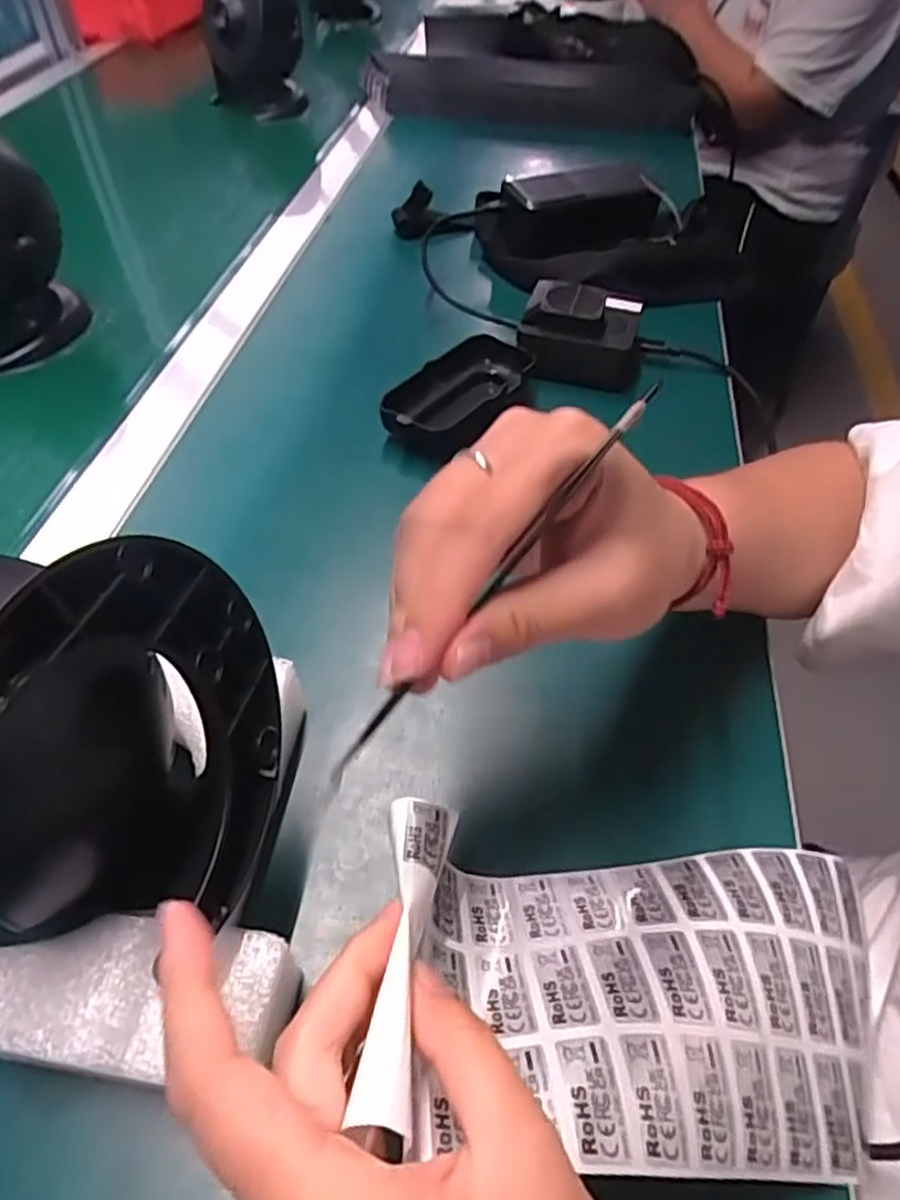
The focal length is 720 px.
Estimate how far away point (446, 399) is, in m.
0.444
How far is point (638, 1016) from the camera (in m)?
0.194
